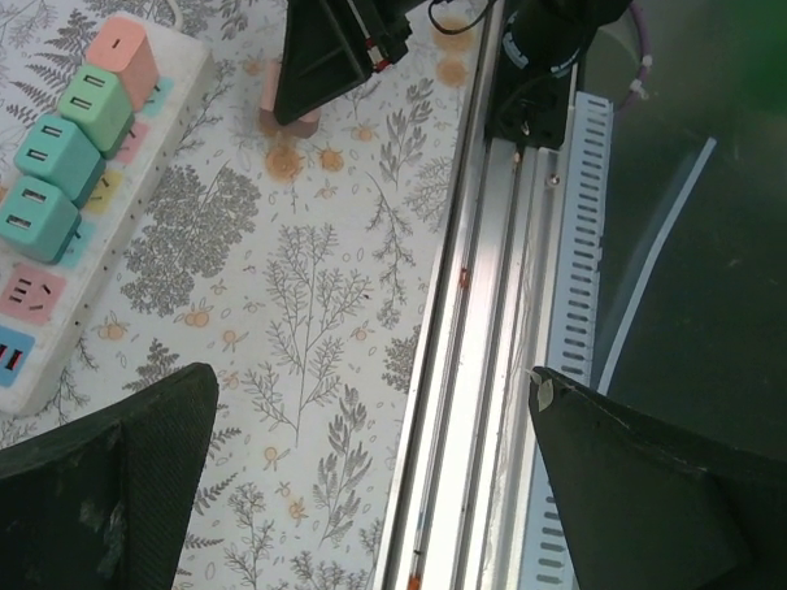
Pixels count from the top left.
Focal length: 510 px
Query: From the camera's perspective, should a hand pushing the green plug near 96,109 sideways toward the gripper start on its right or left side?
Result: left
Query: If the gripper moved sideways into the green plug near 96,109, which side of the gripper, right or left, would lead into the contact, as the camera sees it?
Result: left
